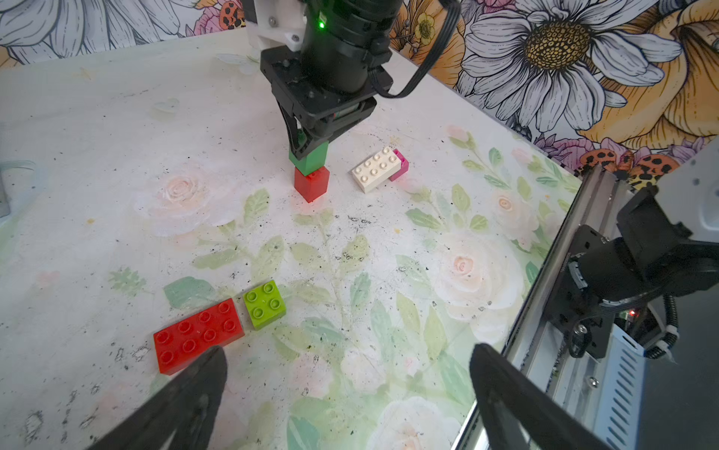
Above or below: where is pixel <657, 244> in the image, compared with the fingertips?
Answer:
Above
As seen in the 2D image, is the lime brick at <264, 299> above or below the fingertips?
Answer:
Above
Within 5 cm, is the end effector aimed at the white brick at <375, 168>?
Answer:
Yes
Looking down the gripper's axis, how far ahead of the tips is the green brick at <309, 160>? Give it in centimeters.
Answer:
Around 21.9 cm
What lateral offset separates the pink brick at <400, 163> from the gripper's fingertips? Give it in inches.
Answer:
Right 2.7 in
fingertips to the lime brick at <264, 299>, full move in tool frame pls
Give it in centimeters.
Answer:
Left 8.2 cm; down 8.3 cm; forward 11.7 cm
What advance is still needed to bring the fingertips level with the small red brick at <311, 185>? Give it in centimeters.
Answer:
Around 22.8 cm
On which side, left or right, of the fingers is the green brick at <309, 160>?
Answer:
Left
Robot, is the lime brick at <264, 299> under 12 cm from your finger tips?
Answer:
No
